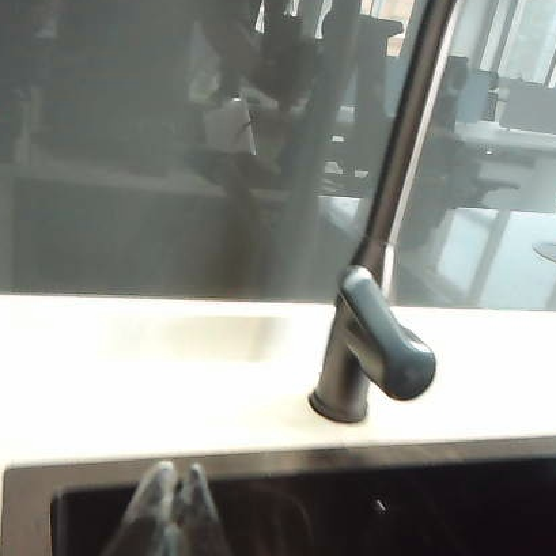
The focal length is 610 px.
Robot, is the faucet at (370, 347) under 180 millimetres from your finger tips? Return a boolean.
False
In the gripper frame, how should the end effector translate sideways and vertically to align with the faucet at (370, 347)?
Right 96 millimetres, then down 185 millimetres
